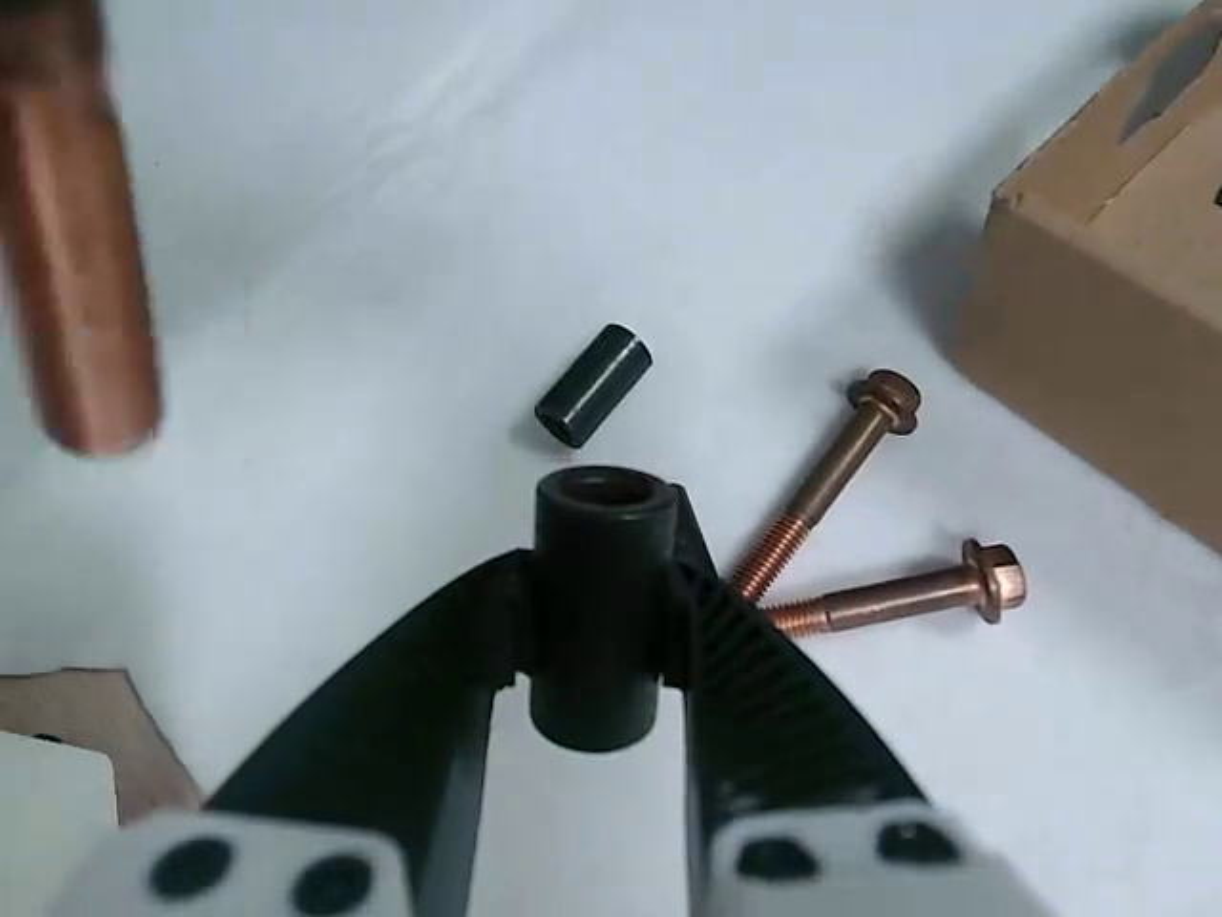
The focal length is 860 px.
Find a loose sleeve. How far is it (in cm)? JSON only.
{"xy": [594, 383], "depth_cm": 24.0}
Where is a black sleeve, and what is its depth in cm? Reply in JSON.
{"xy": [606, 522], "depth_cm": 11.9}
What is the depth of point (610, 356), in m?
0.243
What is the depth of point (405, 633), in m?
0.112
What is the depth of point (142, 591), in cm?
24.1
